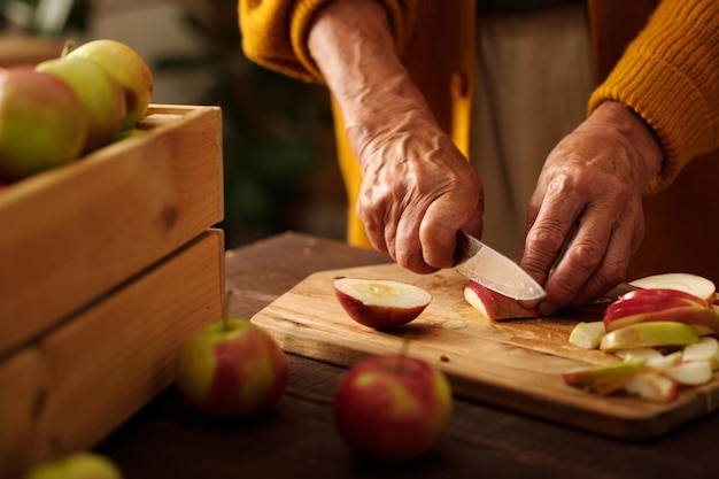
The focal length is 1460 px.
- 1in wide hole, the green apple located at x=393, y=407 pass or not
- nope
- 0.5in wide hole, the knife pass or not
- nope
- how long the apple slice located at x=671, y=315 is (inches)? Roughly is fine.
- 3in
